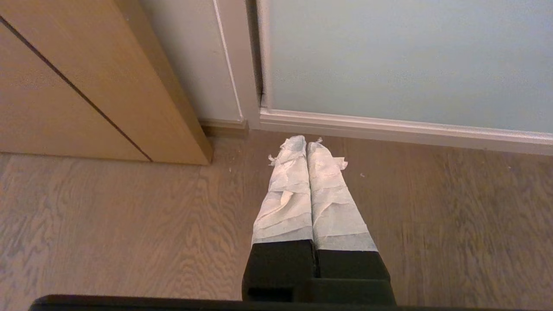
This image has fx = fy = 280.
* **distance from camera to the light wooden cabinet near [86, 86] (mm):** 459
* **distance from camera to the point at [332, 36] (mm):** 506
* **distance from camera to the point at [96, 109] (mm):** 524
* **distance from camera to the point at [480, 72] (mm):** 556
